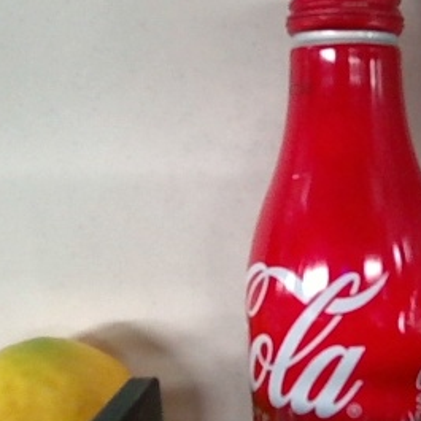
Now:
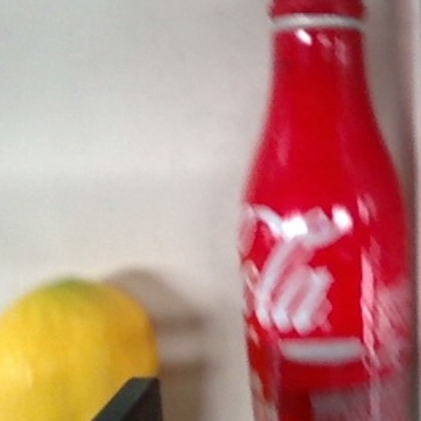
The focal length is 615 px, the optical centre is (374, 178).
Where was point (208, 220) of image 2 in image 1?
[209, 267]
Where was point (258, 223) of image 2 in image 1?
[270, 278]
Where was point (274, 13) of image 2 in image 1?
[293, 26]
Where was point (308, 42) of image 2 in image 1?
[335, 61]
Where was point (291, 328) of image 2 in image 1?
[308, 416]
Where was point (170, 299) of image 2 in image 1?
[163, 359]
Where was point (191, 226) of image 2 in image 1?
[189, 274]
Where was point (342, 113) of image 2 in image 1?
[375, 148]
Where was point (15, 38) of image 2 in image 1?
out of view
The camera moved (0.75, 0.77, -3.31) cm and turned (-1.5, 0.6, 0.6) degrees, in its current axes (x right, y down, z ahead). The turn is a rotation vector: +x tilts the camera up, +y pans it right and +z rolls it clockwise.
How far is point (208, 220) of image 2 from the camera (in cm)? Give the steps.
Same point in image 1: (209, 267)
Lens distortion: small
With the camera's turn undone = (209, 267) rotated by (1.5, -0.6, -0.6) degrees = (204, 253)
Parallax in y = 253 − 220 = 33 px
Pixels from centre = 253 − 178 = 75 px
Depth = (focal length × move down − pixels from centre × move ahead) / parallax = (615 × 0.77 − 75 × (-3.31)) / 33 = (473.55 − (-248.25)) / 33 = 721.8 / 33 = 21.9 cm
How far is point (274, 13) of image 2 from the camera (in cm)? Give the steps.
Same point in image 1: (293, 26)
Lens distortion: small
With the camera's turn undone = (293, 26) rotated by (1.5, -0.6, -0.6) degrees = (284, 9)
Parallax in x = 284 − 274 = 10 px
Pixels from centre = 284 − 374 = -90 px
Depth = (focal length × move right − pixels from centre × move ahead) / parallax = (615 × 0.75 − (-90) × (-3.31)) / 10 = (461.25 − 297.9) / 10 = 163.35 / 10 = 16.3 cm
